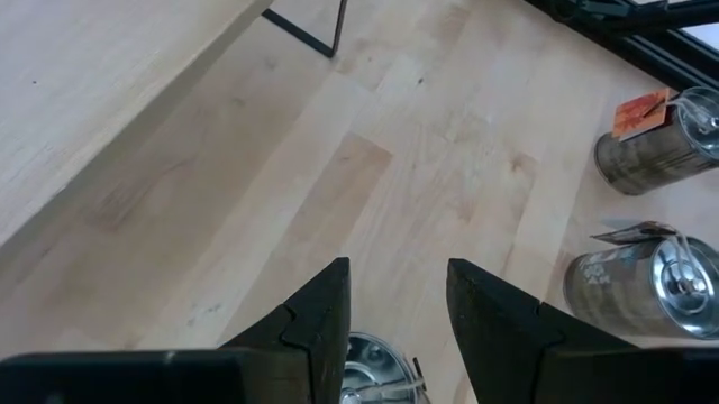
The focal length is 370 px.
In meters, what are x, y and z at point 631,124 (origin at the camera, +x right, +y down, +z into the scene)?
(0.262, -0.080, 0.351)

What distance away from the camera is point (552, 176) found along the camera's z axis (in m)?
0.380

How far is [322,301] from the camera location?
7.6cm

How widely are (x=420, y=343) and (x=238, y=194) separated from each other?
198 millimetres

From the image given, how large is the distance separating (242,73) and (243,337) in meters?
0.332

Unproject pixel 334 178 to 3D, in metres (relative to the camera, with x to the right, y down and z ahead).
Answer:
(-0.026, -0.024, 0.331)

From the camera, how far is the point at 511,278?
335mm

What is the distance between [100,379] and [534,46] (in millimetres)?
505

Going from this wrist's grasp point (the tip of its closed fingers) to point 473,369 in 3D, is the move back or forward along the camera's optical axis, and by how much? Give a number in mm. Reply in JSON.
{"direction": "back", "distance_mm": 23}

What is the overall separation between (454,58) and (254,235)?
28.6 centimetres

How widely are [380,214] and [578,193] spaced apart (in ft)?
0.714

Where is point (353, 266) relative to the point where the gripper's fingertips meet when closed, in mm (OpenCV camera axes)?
(-18, 33, 201)

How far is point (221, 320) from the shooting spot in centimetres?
27.8

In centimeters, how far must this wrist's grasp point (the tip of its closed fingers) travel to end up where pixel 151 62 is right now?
15.1

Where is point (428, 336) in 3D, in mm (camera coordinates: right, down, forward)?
(55, 110, 305)

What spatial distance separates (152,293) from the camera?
27.4 centimetres

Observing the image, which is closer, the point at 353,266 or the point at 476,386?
the point at 476,386

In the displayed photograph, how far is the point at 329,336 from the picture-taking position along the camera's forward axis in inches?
2.87

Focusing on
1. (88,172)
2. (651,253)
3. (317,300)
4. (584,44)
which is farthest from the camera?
(584,44)

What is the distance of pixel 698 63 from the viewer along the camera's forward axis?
0.460m

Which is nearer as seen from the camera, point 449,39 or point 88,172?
point 88,172

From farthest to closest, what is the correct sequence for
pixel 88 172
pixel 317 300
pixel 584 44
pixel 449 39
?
pixel 584 44 → pixel 449 39 → pixel 88 172 → pixel 317 300

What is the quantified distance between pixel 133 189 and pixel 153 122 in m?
0.153

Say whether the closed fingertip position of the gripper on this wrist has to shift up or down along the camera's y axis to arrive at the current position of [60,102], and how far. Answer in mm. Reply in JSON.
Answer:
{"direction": "up", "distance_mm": 64}

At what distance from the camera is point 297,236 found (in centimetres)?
30.9

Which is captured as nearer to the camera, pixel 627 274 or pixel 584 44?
pixel 627 274

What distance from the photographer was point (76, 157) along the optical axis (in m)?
0.150
